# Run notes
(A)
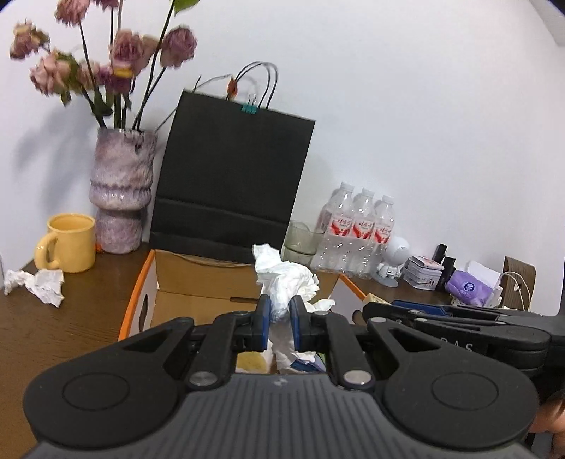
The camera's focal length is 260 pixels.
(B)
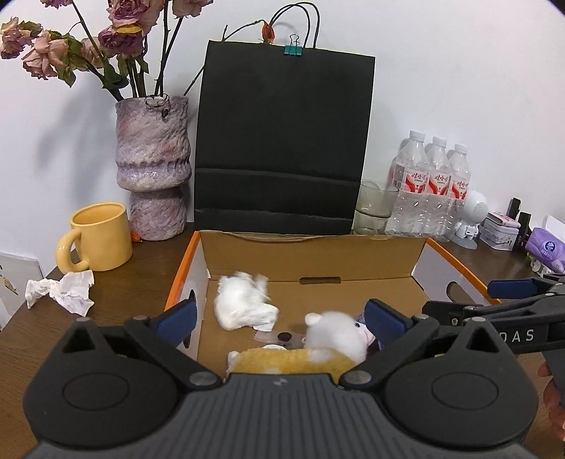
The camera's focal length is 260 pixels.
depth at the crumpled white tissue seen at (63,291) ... 24.4 cm
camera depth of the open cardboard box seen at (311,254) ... 33.6 cm
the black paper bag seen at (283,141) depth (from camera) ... 36.5 cm
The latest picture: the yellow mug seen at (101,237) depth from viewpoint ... 30.2 cm
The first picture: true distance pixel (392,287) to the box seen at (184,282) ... 53.7 cm
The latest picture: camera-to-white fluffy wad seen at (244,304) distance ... 26.2 cm
